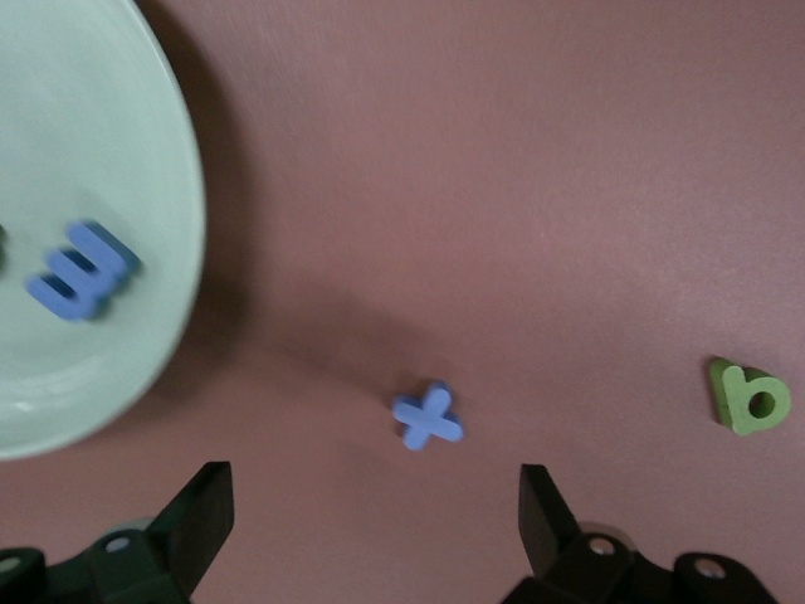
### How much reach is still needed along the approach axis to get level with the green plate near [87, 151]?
1.9 cm

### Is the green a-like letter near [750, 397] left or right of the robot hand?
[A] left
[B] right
[B] right

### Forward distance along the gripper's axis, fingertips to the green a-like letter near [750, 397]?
3.1 cm

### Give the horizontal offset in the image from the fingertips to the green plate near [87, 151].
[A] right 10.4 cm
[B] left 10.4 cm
[B] left 10.4 cm

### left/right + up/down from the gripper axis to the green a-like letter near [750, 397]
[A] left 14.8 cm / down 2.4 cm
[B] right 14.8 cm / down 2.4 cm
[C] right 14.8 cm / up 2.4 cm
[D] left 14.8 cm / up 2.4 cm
[C] right 14.8 cm / up 2.4 cm

